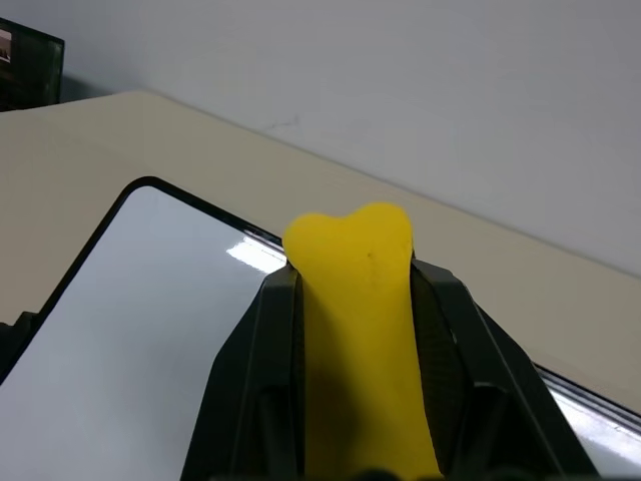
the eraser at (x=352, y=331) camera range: 0.09 m
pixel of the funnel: Not in view
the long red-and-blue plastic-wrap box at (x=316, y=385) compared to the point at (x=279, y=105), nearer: No long red-and-blue plastic-wrap box in view
